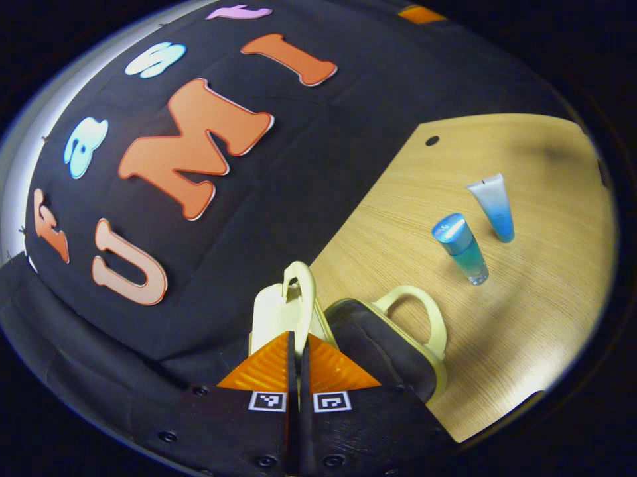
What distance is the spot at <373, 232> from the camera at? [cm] 59.0cm.
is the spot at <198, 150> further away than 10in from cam Yes.
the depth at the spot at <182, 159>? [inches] 18.2in.
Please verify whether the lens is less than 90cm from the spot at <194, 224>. Yes.
